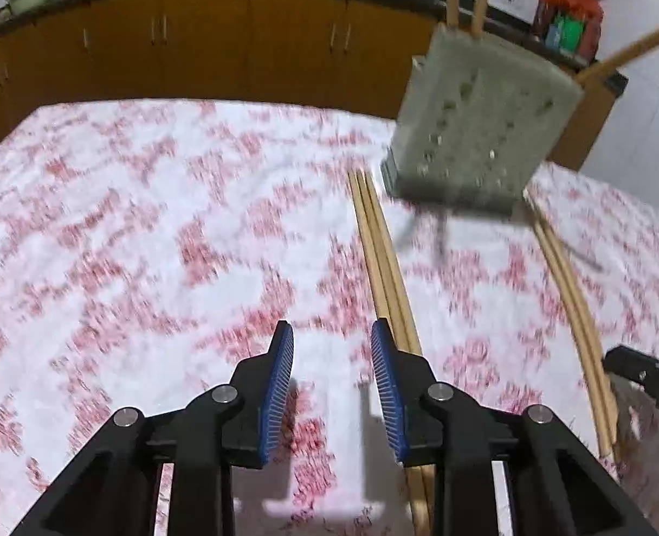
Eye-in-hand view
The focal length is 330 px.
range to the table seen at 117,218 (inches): 8
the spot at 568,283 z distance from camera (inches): 9
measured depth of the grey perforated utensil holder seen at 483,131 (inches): 9
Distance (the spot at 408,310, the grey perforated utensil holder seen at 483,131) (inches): 6
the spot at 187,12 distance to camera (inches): 37
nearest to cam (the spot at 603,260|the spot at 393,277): spot at 393,277
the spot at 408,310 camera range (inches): 8
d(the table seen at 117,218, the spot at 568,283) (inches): 14
